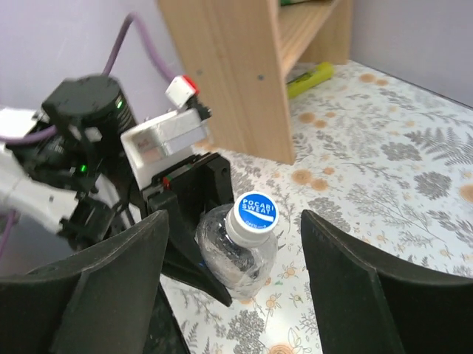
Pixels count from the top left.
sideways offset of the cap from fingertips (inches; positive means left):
-0.4
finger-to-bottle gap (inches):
1.9
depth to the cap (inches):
6.9
